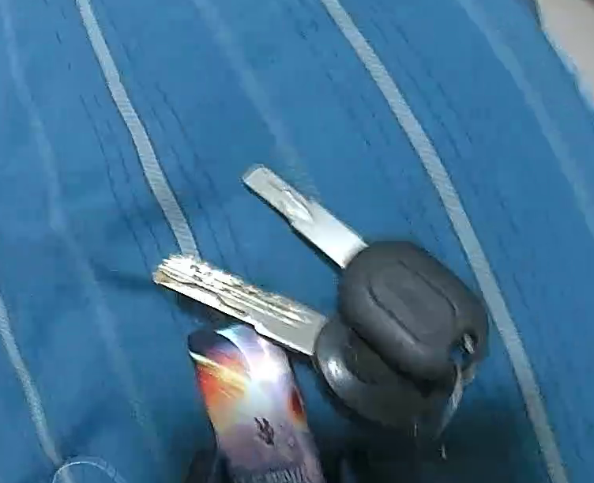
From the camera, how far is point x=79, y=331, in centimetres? 13.5 centimetres
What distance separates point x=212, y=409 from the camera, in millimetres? 108 millimetres
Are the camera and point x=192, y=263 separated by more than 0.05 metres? Yes
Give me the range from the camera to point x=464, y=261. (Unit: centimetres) 12.3 centimetres
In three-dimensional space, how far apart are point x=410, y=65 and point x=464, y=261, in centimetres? 5.8 centimetres
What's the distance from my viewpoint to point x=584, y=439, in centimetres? 11.1 centimetres
